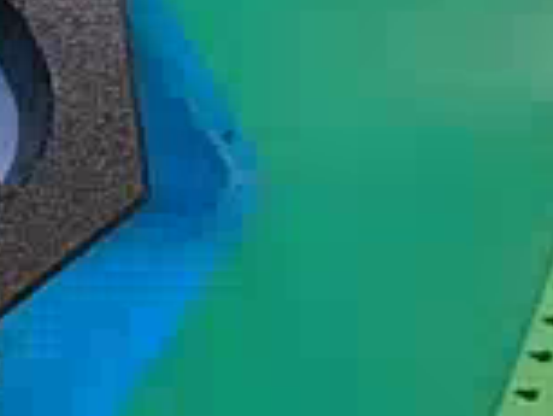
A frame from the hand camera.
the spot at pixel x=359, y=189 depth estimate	60.6 centimetres.
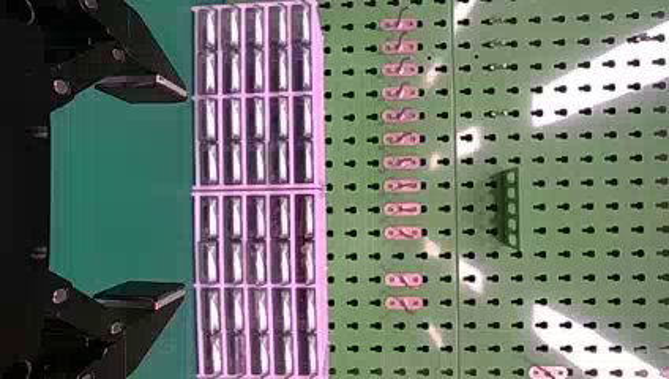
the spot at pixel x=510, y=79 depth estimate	72.5 centimetres.
